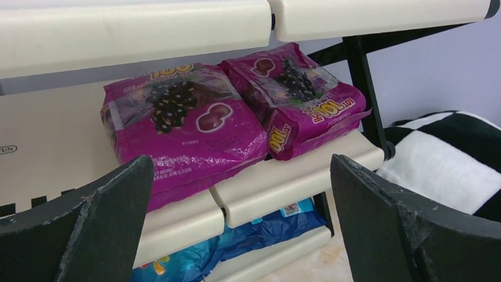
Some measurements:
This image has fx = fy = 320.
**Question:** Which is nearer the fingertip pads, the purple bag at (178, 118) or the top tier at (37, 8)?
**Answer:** the top tier

